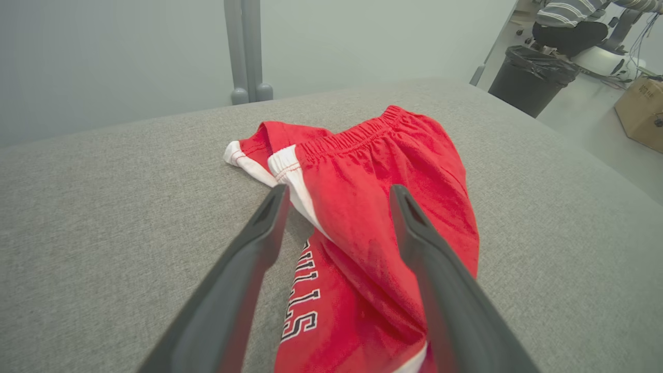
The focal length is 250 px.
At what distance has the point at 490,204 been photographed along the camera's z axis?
25.9cm

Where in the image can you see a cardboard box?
[643, 112]

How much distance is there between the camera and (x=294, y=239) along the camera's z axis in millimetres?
191

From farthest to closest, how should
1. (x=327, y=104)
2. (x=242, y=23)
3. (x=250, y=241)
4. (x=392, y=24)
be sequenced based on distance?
(x=392, y=24), (x=242, y=23), (x=327, y=104), (x=250, y=241)

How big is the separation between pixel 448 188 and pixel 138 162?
27.1cm

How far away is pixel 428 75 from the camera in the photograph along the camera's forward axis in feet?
3.136

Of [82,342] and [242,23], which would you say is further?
[242,23]

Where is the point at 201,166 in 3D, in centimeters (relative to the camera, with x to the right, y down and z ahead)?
(-11.9, -1.2, 23.2)

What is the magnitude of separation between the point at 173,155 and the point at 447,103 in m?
0.413

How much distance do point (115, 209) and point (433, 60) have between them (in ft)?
3.307

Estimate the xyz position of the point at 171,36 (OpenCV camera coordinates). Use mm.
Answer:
(-298, -268, 465)

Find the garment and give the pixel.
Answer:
[384,207]

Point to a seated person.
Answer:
(570,21)

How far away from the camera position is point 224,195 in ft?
0.694

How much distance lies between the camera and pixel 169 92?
1.719 feet

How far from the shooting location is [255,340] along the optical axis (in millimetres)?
143

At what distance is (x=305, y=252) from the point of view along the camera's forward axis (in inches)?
6.77

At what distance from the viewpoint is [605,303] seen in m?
0.209

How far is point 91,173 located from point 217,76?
0.415 meters

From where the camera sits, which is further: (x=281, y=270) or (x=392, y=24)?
(x=392, y=24)
